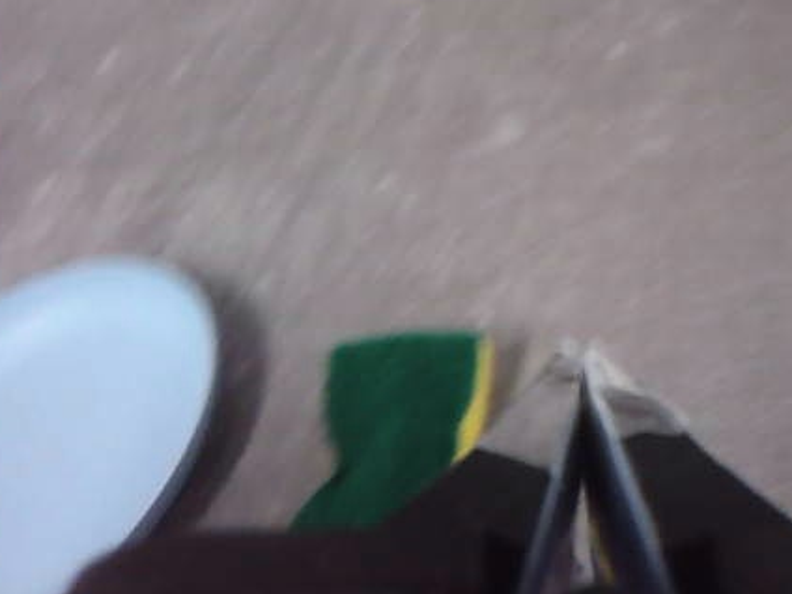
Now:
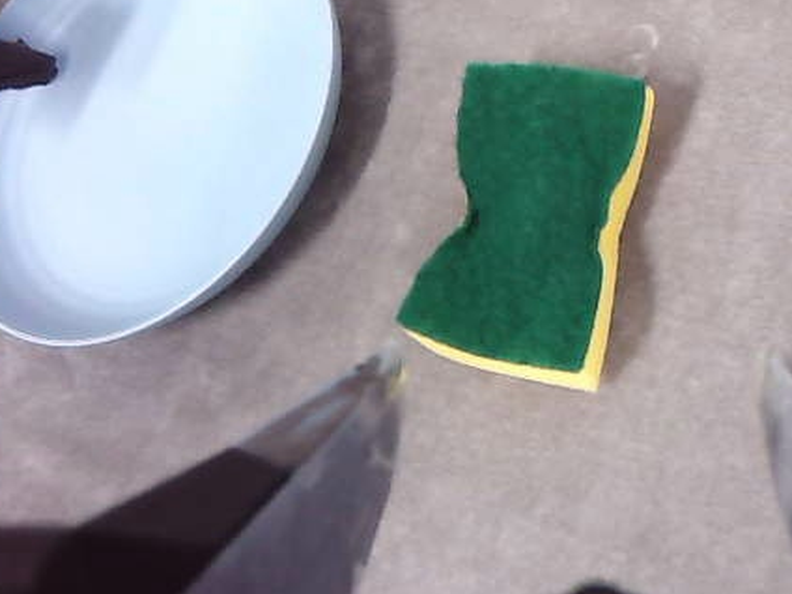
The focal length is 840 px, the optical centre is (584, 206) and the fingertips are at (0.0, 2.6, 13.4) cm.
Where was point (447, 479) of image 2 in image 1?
out of view
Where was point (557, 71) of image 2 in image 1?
[406, 337]
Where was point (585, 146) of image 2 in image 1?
[432, 391]
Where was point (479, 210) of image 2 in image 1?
[344, 467]
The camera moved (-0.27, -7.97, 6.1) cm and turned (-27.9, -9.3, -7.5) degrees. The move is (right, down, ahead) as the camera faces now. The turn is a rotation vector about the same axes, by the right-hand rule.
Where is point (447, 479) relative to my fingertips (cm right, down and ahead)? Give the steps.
In image 1: out of view, so can't triangulate
Estimated depth ≈ 29.2 cm
Right of the camera = (x - centre x) * depth / focal length = (447 - 584) * 29.2 / 840 = -4.8 cm
Down from the camera = (y - centre y) * depth / focal length = (479 - 206) * 29.2 / 840 = 9.5 cm
Offset = (right, down, depth) - fingertips = (-4.8, 9.5, 29.2) - (0.0, 2.6, 13.4) = (-4.8, 6.9, 15.8) cm
Would closing now pinch that exact spot? no
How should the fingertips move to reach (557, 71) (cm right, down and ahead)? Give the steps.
In image 1: (406, 337)
Lens distortion: small
Corrected for the turn = (406, 337) rotated by (27.9, 9.3, 7.5) degrees = (554, -98)
Disparity in y = -98 - 71 = -169 px
Pixels from centre = -98 - 206 = -304 px
Depth = (focal length * move down - pixels from centre * move ahead) / disparity = (840 * (-7.97) - (-304) * 6.1) / (-169) = (-6694.8 - (-1854.4)) / (-169) = -4840.4 / (-169) = 28.6 cm
Right of the camera = (x - centre x) * depth / focal length = (557 - 584) * 28.6 / 840 = -0.9 cm
Down from the camera = (y - centre y) * depth / focal length = (71 - 206) * 28.6 / 840 = -4.6 cm
Offset = (right, down, depth) - fingertips = (-0.9, -4.6, 28.6) - (0.0, 2.6, 13.4) = (-0.9, -7.2, 15.2) cm
Would closing now pinch that exact spot? no
